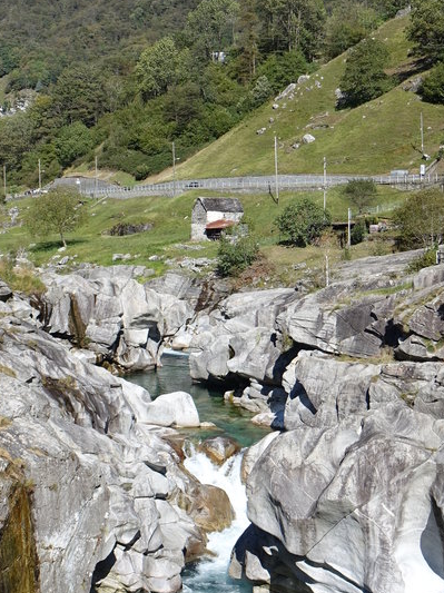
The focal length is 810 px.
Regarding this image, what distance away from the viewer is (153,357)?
5488 cm

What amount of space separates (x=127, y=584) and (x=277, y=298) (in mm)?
29547

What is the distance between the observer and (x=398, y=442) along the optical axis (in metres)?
21.8

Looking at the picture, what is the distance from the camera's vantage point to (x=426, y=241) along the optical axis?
56.6 metres

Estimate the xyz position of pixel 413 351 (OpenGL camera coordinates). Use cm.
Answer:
(805, -231, -3512)

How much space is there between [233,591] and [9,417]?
894 centimetres

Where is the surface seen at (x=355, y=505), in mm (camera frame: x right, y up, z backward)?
(3394, -5371, -21259)

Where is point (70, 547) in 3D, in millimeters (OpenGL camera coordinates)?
(-3429, -5677, -18249)

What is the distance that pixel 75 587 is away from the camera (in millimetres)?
18292

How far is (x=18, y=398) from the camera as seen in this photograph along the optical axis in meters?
22.1

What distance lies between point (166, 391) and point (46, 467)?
2977 cm

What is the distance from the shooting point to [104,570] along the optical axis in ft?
74.0

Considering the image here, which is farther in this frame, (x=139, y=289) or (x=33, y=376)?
(x=139, y=289)

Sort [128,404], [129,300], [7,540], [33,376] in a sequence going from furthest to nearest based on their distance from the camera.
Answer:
[129,300]
[128,404]
[33,376]
[7,540]

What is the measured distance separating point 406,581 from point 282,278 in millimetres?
39817

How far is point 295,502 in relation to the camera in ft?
73.9

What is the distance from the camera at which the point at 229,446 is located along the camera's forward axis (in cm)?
3384

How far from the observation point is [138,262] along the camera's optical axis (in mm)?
70174

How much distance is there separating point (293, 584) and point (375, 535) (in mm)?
3932

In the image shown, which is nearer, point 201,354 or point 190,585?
point 190,585

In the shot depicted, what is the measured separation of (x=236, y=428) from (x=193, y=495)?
10608mm

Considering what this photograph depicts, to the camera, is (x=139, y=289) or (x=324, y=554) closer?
(x=324, y=554)

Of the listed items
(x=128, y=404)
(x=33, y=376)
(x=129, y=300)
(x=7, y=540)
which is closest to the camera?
(x=7, y=540)
